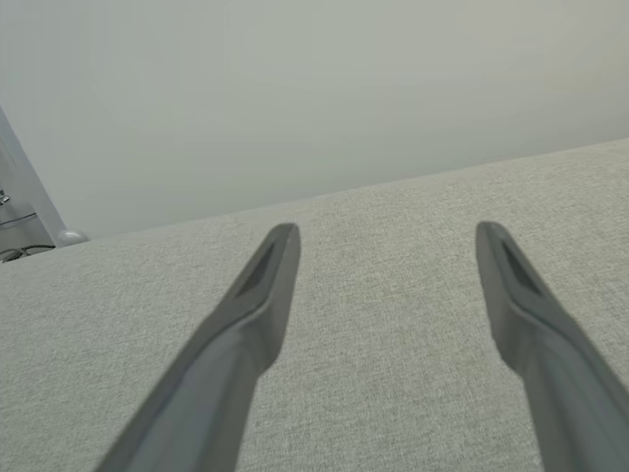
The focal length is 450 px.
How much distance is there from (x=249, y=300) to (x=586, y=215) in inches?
11.73

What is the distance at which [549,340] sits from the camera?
0.229ft

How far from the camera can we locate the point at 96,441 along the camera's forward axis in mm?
233

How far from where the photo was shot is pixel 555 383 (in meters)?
0.07

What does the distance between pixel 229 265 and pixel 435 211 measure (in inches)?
6.35

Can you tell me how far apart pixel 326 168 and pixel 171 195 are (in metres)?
0.23

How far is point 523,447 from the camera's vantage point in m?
0.18

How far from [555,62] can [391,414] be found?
553 millimetres

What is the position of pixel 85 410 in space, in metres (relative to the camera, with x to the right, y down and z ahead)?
(-0.119, 0.091, 0.251)

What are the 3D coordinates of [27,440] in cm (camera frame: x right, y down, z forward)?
(-14.4, 10.3, 24.3)

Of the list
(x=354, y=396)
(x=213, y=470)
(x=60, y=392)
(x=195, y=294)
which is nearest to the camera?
(x=213, y=470)

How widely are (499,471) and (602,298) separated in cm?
11.9

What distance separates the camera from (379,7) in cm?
51.4

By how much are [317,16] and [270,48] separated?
0.07m

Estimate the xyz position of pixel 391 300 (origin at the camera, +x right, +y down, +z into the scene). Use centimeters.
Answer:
(4.7, 3.9, 26.6)

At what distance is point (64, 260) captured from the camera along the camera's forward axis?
1.329 feet

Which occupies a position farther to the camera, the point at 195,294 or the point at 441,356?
the point at 195,294

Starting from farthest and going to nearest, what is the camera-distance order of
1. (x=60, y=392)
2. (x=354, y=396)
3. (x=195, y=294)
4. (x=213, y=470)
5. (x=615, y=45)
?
(x=615, y=45) > (x=195, y=294) > (x=60, y=392) > (x=354, y=396) > (x=213, y=470)

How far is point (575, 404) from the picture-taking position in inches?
2.41

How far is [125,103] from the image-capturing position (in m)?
0.58

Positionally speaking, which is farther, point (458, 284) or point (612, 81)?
point (612, 81)

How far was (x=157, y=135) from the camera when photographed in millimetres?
610
